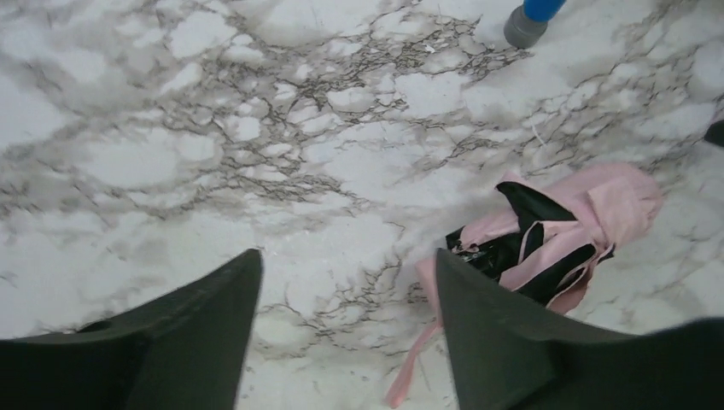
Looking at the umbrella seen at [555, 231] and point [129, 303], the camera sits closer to the umbrella seen at [555, 231].
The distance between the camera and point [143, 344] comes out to 68 millimetres.
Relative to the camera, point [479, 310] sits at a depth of 93 millimetres.
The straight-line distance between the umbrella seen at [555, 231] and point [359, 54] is 214 millimetres.
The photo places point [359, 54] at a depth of 321 millimetres.
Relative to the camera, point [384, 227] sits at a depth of 300 millimetres.
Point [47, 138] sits 306 millimetres from the camera.
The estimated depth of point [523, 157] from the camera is 310 millimetres.
